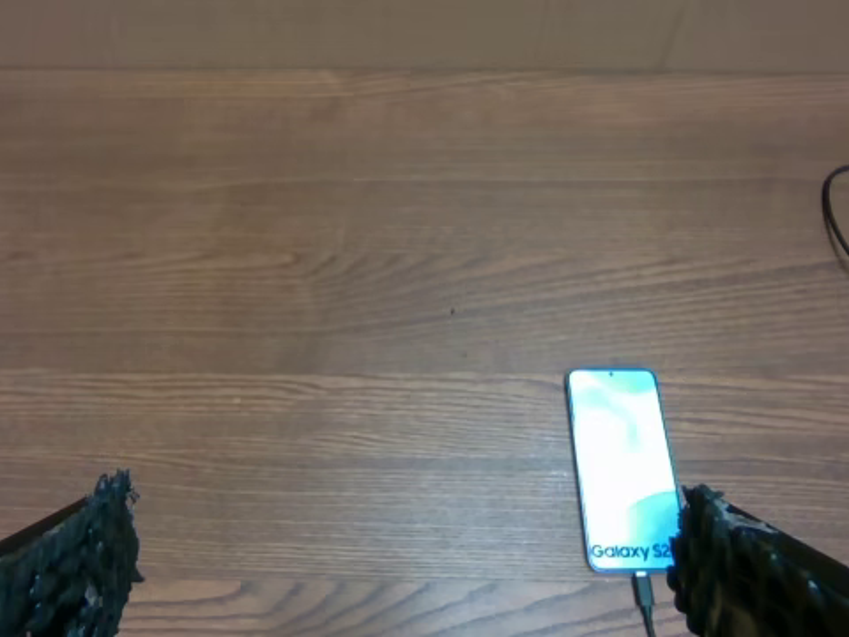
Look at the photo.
**Distance from the jaw tips to the phone seen at [625, 466] along the approach axis? Give it in cm. A rough figure will do.**
About 29cm.

**how much to nudge the hand left or right for the phone seen at [625, 466]
Give it in cm. A rough figure will do.**
17cm to the right.

